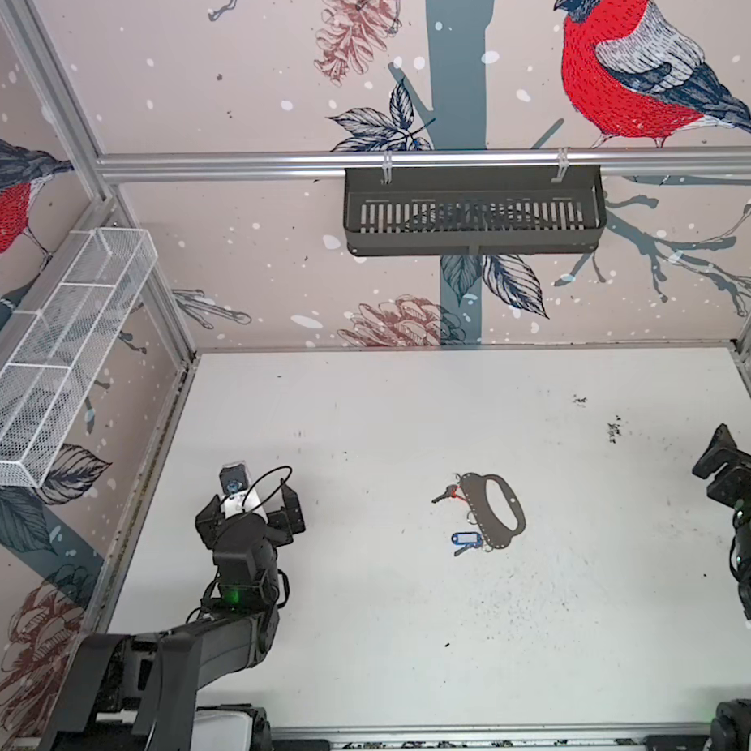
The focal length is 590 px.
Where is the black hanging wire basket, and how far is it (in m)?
(433, 211), 1.107 m
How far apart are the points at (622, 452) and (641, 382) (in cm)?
17.8
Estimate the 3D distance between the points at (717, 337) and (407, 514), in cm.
78.8
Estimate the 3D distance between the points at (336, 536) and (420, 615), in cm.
19.1
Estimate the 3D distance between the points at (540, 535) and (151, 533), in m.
0.65
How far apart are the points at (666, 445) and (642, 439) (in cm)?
4.2
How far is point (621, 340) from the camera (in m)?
1.29
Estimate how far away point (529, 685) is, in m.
0.82
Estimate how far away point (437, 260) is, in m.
1.14
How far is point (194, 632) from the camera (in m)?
0.54
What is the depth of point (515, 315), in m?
1.25
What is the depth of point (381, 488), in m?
1.02
